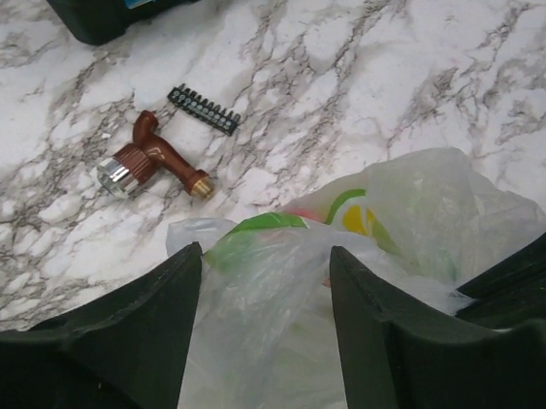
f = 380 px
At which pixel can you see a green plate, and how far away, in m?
can't see any green plate

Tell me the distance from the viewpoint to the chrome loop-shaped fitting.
no chrome loop-shaped fitting visible

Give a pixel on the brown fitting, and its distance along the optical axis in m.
column 153, row 157, 0.358 m

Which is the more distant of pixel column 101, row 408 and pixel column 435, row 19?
pixel column 435, row 19

